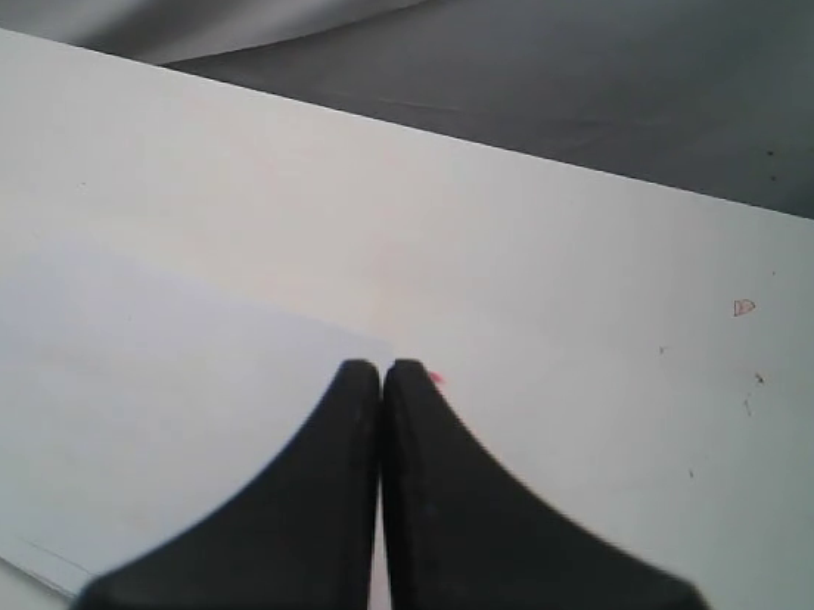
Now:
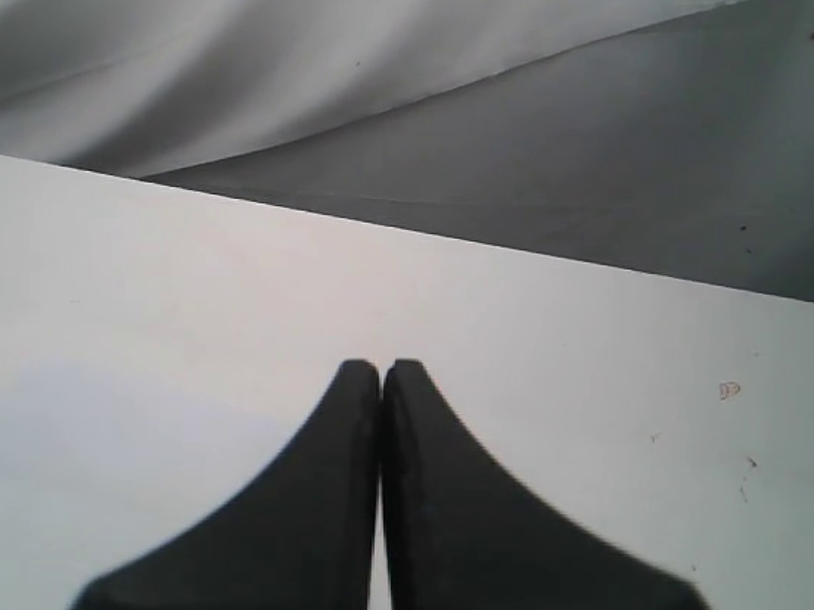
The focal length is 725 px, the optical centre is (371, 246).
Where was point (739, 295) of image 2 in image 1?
[763, 214]
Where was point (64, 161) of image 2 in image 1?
[75, 41]
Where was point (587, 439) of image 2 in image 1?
[595, 348]
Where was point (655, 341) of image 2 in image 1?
[672, 256]
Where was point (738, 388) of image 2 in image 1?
[752, 305]
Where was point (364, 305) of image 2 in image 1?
[379, 206]
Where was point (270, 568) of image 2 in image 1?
on the gripper
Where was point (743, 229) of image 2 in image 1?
[772, 149]
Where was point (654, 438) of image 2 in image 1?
[662, 350]
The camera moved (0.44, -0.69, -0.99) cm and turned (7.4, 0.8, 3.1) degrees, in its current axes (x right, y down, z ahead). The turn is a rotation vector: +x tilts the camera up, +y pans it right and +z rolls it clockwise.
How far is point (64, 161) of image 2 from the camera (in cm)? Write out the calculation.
In image 1: (75, 41)
Lens distortion: small
With the camera's turn undone = (75, 41) rotated by (-7.4, -0.8, -3.1) degrees = (63, 154)
Disparity in y = 154 - 161 = -7 px, too small to triangulate
Depth by eye ≈ 121.6 cm
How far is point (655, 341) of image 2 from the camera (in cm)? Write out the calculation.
In image 1: (672, 256)
Lens distortion: small
With the camera's turn undone = (672, 256) rotated by (-7.4, -0.8, -3.1) degrees = (665, 334)
Disparity in x = 665 - 655 = 10 px
Pixels from centre = 665 - 371 = 294 px
Depth = (focal length * move right - pixels from centre * move ahead) / disparity = (725 * 0.44 - 294 * (-0.99)) / 10 = (319 - (-291.06)) / 10 = 610.06 / 10 = 61.0 cm
